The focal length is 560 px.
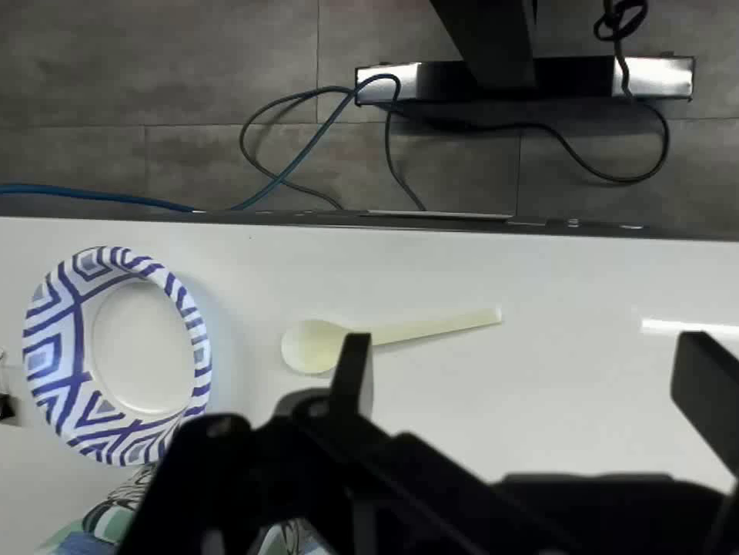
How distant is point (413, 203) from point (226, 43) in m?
0.584

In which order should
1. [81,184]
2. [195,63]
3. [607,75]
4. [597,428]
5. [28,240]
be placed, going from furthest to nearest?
[81,184]
[195,63]
[607,75]
[28,240]
[597,428]

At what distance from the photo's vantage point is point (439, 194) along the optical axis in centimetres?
119.4

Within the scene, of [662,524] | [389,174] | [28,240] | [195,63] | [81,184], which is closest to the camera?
[662,524]

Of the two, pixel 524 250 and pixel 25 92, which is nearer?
pixel 524 250

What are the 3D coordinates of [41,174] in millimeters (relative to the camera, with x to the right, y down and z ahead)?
(-859, -271, 1578)

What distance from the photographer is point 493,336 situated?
343mm

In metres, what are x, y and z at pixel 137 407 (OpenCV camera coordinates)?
(-0.171, 0.096, 0.435)

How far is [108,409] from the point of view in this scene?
436 mm

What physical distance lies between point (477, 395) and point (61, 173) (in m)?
1.525

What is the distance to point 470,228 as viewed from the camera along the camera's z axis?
0.351 metres

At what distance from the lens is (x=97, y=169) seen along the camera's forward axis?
1517mm

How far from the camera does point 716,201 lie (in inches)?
39.95

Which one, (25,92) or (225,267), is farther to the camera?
(25,92)

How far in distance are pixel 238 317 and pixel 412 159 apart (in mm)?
873

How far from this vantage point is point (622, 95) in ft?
3.265

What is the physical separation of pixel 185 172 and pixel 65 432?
1.096m

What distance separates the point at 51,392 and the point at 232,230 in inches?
7.07

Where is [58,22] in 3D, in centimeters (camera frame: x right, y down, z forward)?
(-78.0, -64.4, 151.0)

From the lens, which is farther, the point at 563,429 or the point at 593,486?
the point at 563,429

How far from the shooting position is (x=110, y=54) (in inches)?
57.64

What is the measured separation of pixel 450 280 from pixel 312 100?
40.41 inches

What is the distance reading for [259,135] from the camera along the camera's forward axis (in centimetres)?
133.8
